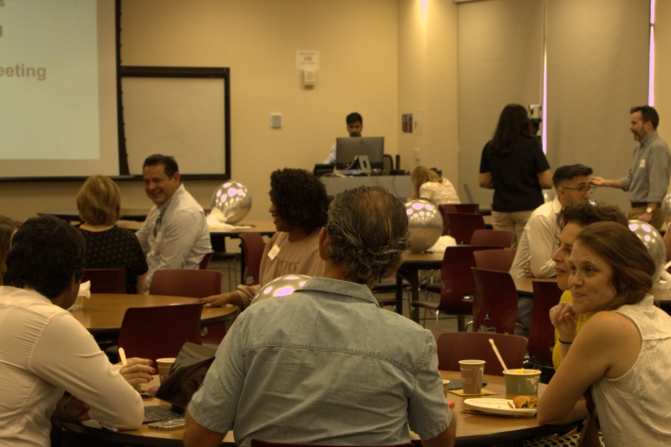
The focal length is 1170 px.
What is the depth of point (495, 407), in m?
2.969
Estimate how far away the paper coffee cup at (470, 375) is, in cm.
318.4
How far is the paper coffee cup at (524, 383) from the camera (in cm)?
309.2
